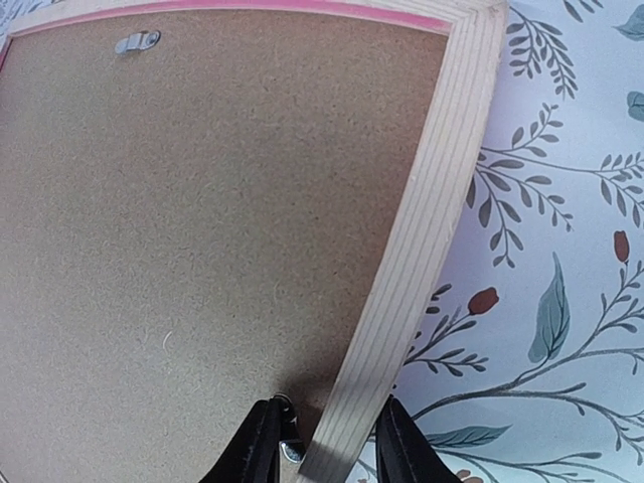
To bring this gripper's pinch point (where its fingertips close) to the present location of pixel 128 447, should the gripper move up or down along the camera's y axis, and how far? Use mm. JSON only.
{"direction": "down", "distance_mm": 40}

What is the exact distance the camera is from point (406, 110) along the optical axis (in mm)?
96

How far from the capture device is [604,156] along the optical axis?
80mm

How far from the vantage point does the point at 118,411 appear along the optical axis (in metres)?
0.118

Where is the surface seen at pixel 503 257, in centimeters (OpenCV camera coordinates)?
(5.2, 0.5, 9.0)

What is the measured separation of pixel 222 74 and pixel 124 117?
0.050 meters

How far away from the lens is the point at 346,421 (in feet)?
0.299

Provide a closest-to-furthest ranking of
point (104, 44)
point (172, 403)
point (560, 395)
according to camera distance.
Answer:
point (560, 395) → point (172, 403) → point (104, 44)

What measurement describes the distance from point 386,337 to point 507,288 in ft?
0.126

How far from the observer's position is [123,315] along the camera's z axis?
117 mm

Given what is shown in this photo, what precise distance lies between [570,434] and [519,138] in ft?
0.325

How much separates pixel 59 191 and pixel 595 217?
21.6 cm

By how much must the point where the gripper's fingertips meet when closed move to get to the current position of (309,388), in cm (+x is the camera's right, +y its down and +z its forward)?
(-0.6, -0.6, 0.7)

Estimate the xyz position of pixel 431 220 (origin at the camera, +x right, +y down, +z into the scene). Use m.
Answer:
(0.028, -0.005, 0.088)

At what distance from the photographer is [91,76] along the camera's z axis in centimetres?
13.1

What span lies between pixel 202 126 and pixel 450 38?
88mm

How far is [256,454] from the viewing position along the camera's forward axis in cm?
6.6

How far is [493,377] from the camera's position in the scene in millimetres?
90

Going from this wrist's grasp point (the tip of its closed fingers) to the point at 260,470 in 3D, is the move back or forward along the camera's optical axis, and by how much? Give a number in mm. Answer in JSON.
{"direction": "back", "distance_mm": 25}

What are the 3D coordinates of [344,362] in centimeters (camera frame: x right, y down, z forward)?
(0.6, 3.5, 9.3)

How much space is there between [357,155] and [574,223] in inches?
2.73

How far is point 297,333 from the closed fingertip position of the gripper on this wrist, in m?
0.027

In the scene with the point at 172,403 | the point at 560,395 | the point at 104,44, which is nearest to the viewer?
the point at 560,395

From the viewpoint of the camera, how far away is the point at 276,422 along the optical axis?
3.50 inches

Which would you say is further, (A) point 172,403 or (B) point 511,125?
(A) point 172,403

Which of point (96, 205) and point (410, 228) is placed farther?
point (96, 205)

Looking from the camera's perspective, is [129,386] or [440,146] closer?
[440,146]
